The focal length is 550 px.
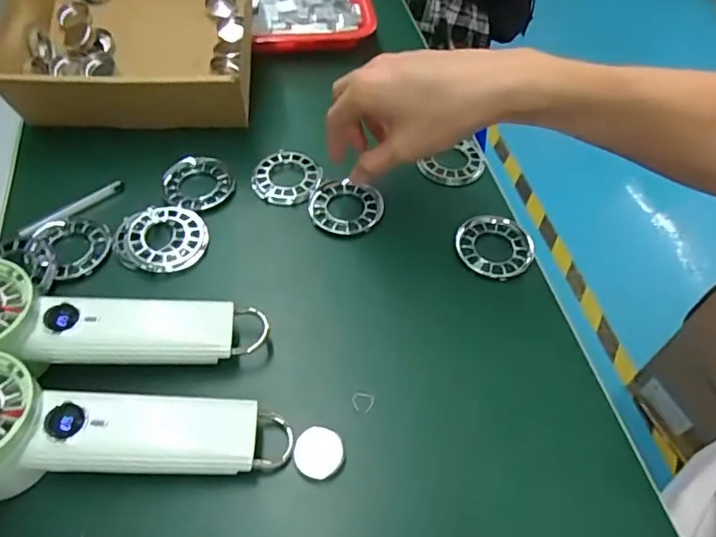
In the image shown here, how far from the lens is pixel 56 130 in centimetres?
48.4

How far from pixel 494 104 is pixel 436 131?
3.8cm

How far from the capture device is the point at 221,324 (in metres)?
0.356

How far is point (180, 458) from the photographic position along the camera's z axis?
0.979 ft

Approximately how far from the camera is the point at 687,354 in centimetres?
96.7

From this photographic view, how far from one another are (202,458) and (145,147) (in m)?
0.305

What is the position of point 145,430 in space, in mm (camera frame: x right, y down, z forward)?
(-117, 89, 300)

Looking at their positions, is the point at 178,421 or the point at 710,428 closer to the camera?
the point at 178,421

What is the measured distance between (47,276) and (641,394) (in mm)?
1111

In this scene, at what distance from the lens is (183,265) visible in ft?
1.317

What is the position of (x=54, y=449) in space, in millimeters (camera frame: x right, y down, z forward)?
(-158, 94, 284)

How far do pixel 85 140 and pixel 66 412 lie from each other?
289 millimetres

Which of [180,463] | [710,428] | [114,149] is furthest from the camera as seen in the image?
[710,428]

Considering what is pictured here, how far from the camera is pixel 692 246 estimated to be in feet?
2.870

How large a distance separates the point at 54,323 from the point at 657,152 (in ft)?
1.263

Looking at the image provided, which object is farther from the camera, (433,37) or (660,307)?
(660,307)

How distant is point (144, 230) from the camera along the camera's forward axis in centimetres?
40.4

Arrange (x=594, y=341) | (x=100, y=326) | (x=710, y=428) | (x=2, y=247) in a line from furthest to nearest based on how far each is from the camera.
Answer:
1. (x=594, y=341)
2. (x=710, y=428)
3. (x=2, y=247)
4. (x=100, y=326)

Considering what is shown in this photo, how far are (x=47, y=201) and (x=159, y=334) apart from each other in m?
0.238

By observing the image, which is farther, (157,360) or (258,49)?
(258,49)

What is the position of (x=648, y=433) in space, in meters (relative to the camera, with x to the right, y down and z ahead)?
(0.583, 0.330, 1.095)

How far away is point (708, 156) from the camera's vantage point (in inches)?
13.23

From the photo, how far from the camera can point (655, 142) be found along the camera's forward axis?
0.339 metres
